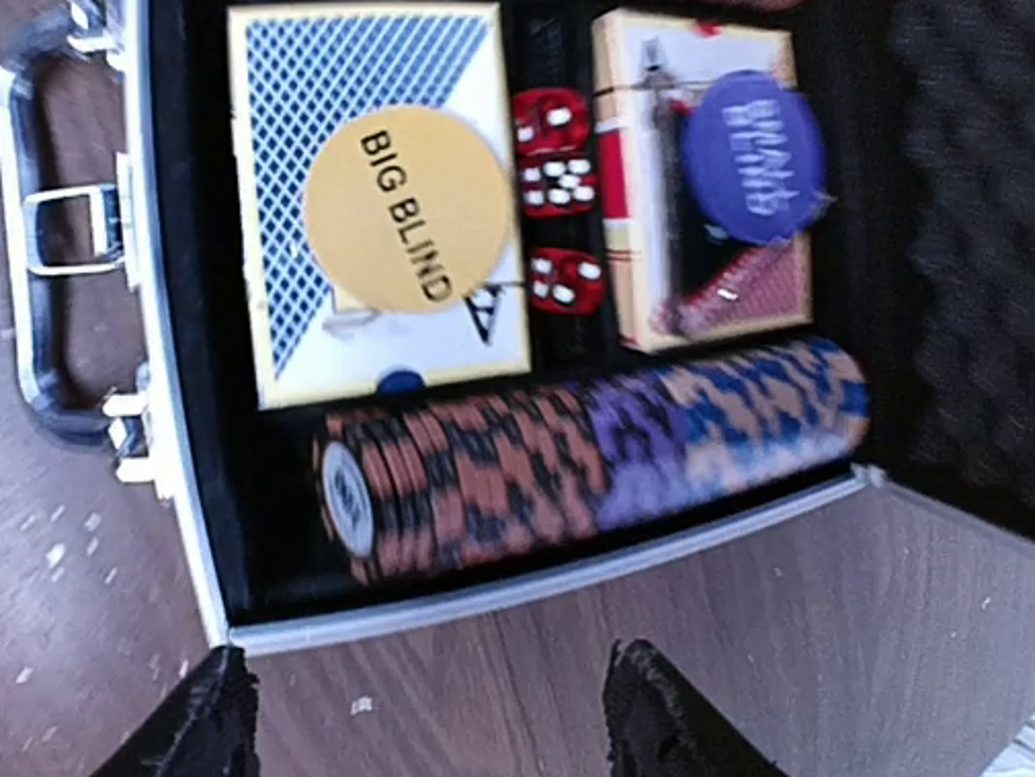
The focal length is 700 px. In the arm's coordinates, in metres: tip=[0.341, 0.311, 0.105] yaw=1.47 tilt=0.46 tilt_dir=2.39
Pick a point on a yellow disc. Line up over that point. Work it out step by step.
Yellow disc: at (404, 195)
Spot straight below the gripper: (357, 547)
Gap right in the picture ≈ 0.013 m
Gap up in the picture ≈ 0.077 m
Picture right, in the arm's axes = (cos(yaw), sin(yaw)) = (cos(1.47), sin(1.47)) = (0.101, 0.995)
Picture up, in the arm's axes = (-sin(yaw), cos(yaw)) = (-0.995, 0.101)
Move = gap right × picture right + gap up × picture up = 0.013 × (0.101, 0.995) + 0.077 × (-0.995, 0.101) = (-0.075, 0.021) m
New position = tip + move = (0.341, 0.311) + (-0.075, 0.021) = (0.266, 0.332) m
Length of the move = √((-0.075)² + 0.021²) = 0.078 m
Lined up before the move (within 0.02 m)? 0.078 ≥ 0.02, so no
